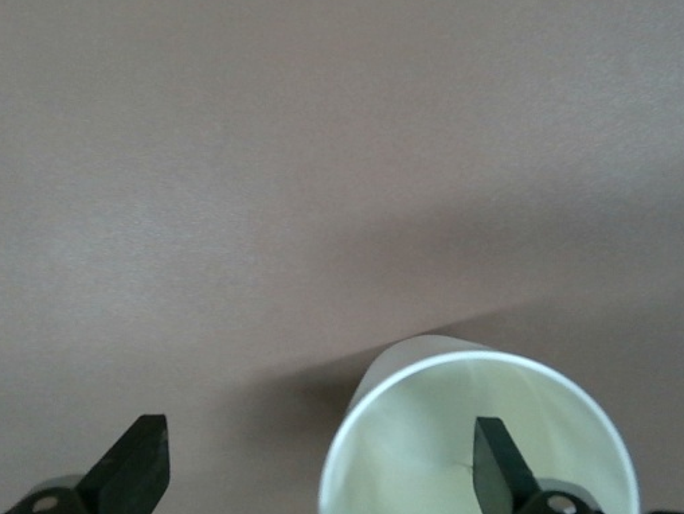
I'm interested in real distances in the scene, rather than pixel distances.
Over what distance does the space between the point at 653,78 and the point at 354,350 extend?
16.0cm

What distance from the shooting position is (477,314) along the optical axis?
0.205m

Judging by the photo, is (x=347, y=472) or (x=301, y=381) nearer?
(x=347, y=472)

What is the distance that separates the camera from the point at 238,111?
0.671 ft

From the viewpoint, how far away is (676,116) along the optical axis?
0.659ft

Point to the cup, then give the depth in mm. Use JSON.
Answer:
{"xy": [429, 472], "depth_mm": 201}

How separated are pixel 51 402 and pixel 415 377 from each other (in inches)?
5.72

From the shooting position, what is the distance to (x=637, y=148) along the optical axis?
201 millimetres

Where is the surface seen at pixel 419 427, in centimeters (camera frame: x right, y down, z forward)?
(3.1, 6.7, 20.5)

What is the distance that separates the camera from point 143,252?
8.16 inches

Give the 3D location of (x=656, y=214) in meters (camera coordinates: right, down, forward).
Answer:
(0.125, -0.017, 0.202)

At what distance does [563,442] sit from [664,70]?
14.9cm

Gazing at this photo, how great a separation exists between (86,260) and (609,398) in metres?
0.215

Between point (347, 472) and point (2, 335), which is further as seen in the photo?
point (2, 335)

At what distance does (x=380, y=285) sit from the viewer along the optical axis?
205 mm

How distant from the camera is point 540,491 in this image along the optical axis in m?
0.110

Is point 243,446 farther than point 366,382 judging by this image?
Yes

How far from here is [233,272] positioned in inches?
8.13
